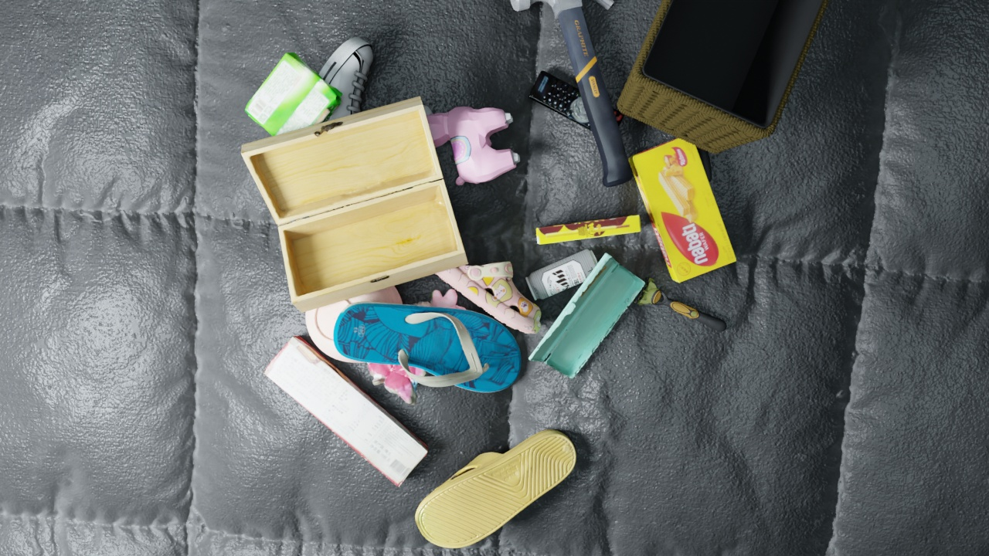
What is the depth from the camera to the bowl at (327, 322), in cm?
104.6
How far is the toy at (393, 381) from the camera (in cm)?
108.5
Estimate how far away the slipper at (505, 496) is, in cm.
108.3
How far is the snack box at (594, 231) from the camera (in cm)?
104.4
